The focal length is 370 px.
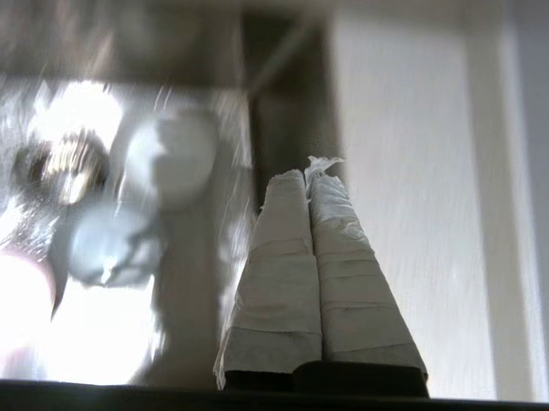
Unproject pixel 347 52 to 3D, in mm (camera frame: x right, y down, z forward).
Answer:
(67, -142, 340)

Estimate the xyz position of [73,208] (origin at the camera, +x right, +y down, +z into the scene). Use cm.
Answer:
(-24.7, 0.4, 44.5)

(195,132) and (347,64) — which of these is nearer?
(347,64)

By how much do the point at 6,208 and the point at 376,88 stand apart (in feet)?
1.43

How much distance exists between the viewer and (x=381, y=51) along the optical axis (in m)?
0.35

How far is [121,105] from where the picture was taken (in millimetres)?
469

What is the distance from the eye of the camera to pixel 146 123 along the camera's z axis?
0.48 meters

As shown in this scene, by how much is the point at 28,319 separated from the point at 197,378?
0.21 m

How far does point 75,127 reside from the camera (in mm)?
451

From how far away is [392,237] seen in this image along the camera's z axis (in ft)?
1.14

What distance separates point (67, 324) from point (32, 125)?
0.24 meters

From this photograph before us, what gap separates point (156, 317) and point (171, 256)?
7.9cm

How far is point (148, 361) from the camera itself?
45.3 centimetres

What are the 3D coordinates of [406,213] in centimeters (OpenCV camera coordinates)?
(12.6, 0.7, 35.3)

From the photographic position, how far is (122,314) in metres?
0.45

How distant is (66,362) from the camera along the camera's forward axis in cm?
42.1

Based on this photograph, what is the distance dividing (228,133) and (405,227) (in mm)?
278

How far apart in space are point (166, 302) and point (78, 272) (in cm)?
11.2

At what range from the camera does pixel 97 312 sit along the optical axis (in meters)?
0.44

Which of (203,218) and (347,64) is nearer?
(347,64)
